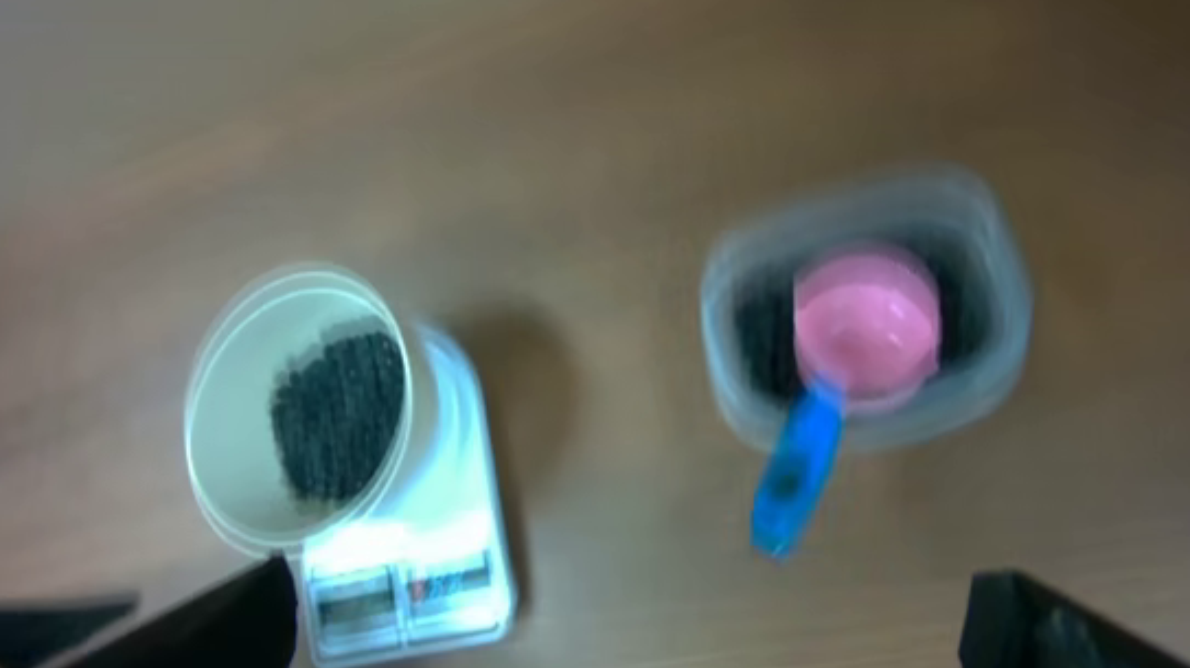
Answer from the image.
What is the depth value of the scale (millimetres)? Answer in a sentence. I'd say 474 mm.
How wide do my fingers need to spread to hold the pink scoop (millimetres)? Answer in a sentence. I'd say 73 mm.
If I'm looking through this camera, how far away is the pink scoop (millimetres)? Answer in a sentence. Its depth is about 387 mm.
